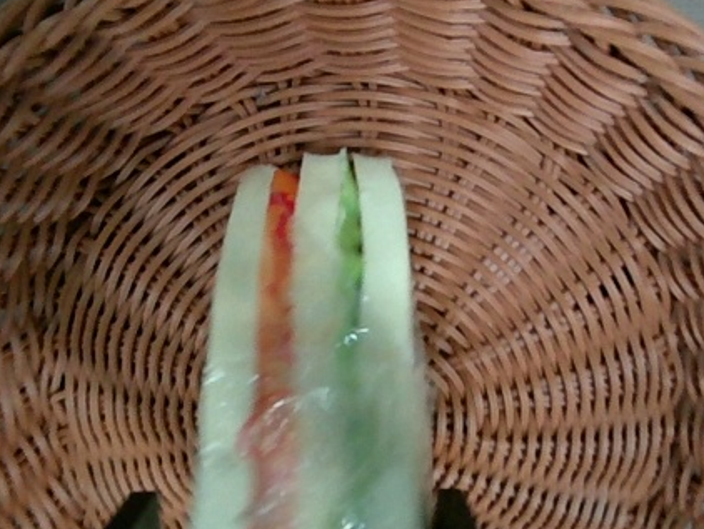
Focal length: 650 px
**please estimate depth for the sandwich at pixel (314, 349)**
0.164 meters

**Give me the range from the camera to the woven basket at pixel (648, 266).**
0.196 meters

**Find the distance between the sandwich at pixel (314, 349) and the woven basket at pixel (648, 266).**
0.108 meters

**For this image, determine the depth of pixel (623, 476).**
0.215 meters

